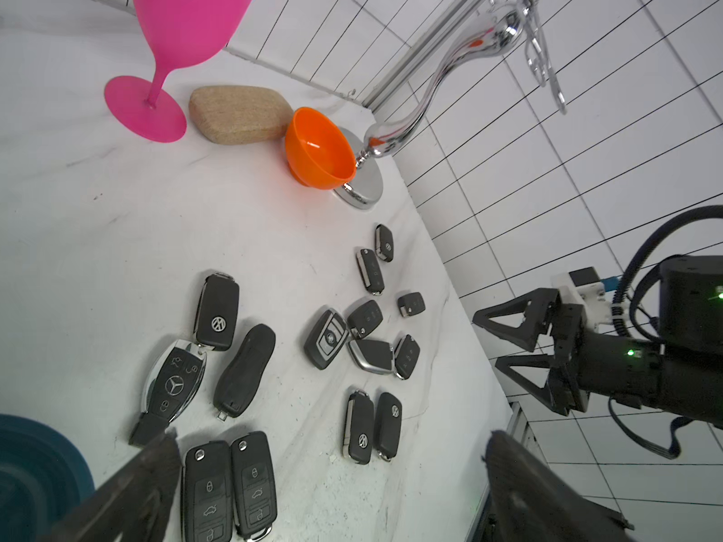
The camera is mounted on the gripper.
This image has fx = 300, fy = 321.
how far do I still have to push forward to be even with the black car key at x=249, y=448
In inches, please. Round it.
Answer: Around 4 in
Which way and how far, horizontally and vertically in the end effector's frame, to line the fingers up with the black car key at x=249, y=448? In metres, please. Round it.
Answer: Left by 0.06 m and down by 0.14 m
